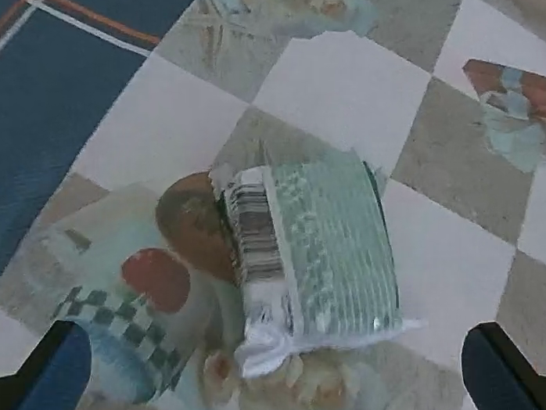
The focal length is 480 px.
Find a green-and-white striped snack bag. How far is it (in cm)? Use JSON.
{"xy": [315, 264], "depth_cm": 15.1}
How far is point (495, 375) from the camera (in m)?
0.090
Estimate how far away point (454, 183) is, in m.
0.199
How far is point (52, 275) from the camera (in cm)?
16.5
